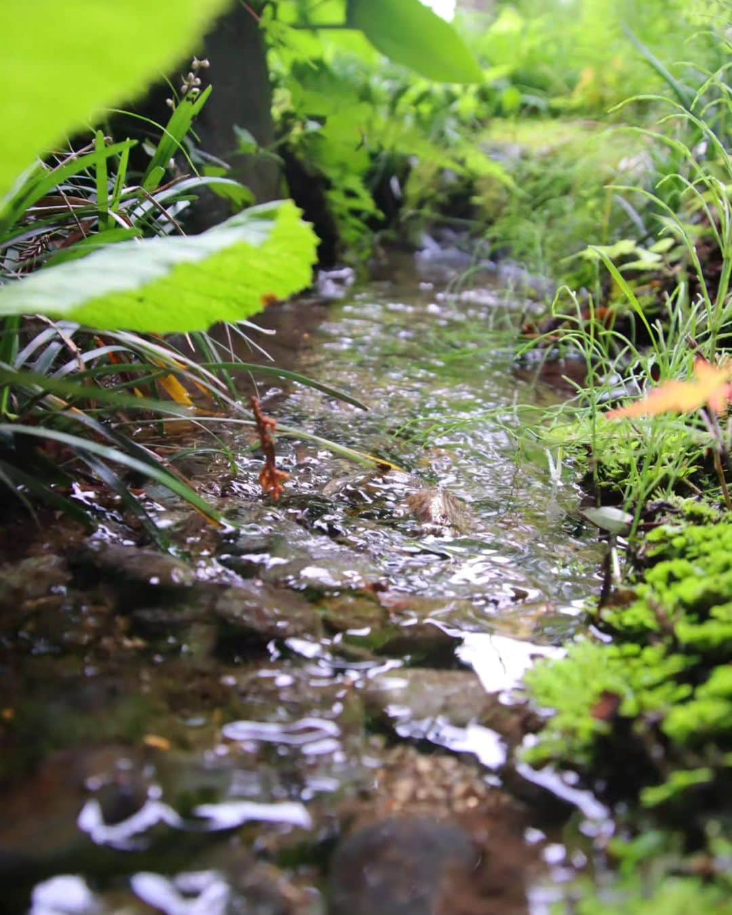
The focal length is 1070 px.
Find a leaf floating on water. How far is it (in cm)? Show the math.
Position in the image: (267, 446)
Edges: (257, 397), (276, 501)
Size in pixels = √((276 − 257)² + (501 − 397)²) = 106 px
Physical size ≈ 7.7 cm
Depth = focal length × physical size / size in pixels = 1070 × 7.7 / 106 = 77.7 cm
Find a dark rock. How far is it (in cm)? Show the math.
Position in the image: (135, 564)
Edges: (76, 553), (194, 577)
Size in pixels = √((194 − 76)² + (577 − 553)²) = 120 px
Physical size ≈ 8.2 cm
Depth = focal length × physical size / size in pixels = 1070 × 8.2 / 120 = 73.1 cm
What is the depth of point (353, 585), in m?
0.74
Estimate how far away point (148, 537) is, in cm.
76.9
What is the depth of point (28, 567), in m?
0.71
